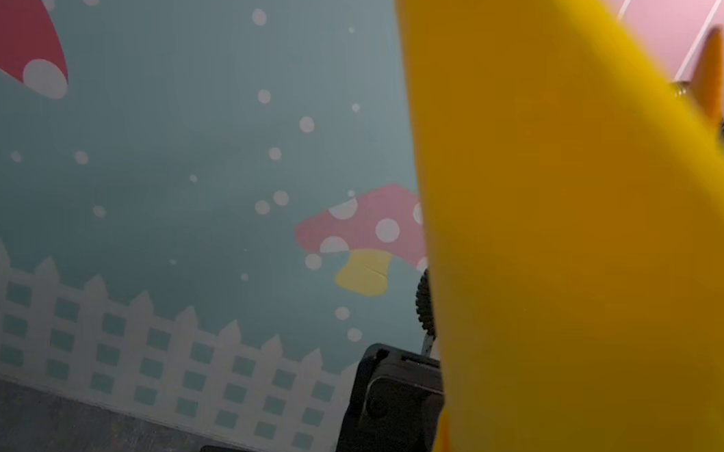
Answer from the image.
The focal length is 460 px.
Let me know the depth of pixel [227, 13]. 55.4 centimeters.
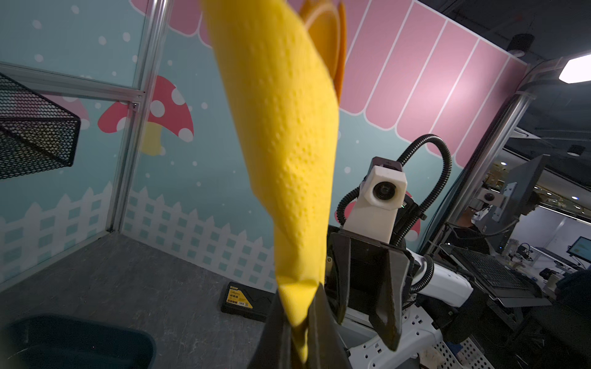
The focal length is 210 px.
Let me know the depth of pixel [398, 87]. 59.6 centimeters.
